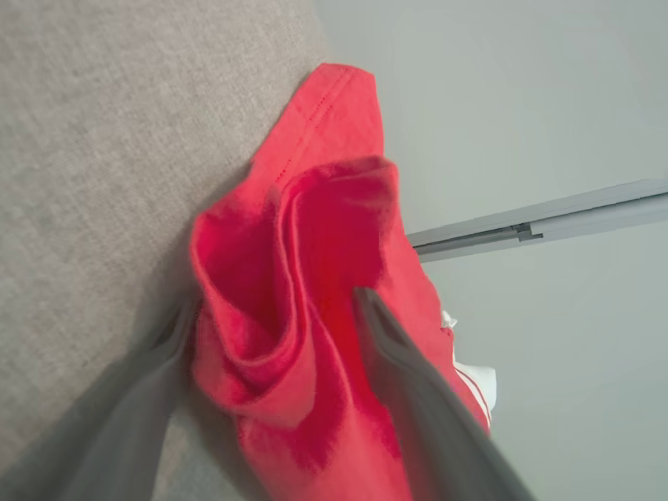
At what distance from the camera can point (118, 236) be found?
0.255 ft

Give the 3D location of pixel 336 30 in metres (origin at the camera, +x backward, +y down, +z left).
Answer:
(-0.532, -0.312, -0.003)

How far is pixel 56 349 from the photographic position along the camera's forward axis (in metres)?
0.061

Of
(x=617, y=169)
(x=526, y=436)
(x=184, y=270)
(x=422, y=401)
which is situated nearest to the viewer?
(x=422, y=401)

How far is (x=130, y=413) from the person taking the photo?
6.1 cm

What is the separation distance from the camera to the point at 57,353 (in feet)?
0.201

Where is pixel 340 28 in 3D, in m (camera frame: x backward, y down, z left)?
(-0.530, -0.313, -0.008)

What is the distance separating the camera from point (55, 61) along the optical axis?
7.2 centimetres

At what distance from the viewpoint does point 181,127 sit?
0.335 feet

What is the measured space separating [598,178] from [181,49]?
0.629 metres

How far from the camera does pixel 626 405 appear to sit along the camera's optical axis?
2.513 feet

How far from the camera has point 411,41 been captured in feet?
1.712

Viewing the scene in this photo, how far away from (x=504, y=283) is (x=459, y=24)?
429 millimetres

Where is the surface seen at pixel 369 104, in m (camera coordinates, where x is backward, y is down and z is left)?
(-0.204, -0.079, -0.019)

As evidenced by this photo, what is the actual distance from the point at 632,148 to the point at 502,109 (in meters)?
0.181

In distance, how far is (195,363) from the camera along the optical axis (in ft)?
0.276

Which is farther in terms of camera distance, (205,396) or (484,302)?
(484,302)

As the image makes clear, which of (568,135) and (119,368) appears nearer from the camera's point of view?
(119,368)

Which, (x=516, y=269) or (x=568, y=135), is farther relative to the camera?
(x=516, y=269)

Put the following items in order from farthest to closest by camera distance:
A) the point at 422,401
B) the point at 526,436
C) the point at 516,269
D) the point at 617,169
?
the point at 526,436 > the point at 516,269 > the point at 617,169 > the point at 422,401

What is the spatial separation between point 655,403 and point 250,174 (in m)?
0.963

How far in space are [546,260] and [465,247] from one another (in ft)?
0.421

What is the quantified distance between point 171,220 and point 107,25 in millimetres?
52
